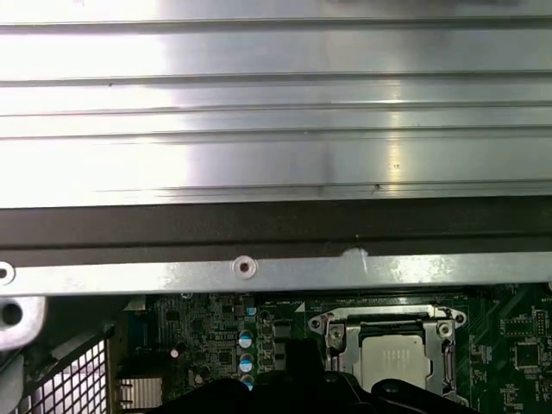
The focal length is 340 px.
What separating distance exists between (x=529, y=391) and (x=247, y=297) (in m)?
0.20

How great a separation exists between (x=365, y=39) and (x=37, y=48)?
0.757 feet

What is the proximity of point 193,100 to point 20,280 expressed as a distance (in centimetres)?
19.6

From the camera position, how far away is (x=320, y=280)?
0.232 ft

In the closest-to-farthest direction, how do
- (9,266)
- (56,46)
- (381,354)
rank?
(9,266), (381,354), (56,46)

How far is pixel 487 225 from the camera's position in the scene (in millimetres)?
70

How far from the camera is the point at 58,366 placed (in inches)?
5.38

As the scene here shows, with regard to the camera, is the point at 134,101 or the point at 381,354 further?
the point at 134,101

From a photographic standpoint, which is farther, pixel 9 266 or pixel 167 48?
pixel 167 48

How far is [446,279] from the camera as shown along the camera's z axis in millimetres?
71

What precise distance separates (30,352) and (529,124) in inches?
12.38

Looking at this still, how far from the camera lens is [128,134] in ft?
0.80

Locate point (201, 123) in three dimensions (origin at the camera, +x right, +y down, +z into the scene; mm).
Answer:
(-53, -62, 243)

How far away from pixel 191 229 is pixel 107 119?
0.21m

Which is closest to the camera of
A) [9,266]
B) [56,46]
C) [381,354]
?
[9,266]

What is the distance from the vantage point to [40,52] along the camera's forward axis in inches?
9.27

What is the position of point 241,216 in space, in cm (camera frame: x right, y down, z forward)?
(-0.7, 0.1, 6.9)

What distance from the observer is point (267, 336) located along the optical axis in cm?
21.7

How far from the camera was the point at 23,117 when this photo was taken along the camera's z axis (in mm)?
238

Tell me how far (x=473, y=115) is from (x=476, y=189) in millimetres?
55

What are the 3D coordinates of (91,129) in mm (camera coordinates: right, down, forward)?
(-131, -58, 240)

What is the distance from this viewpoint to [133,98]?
9.45 inches

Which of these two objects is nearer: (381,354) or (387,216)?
(387,216)
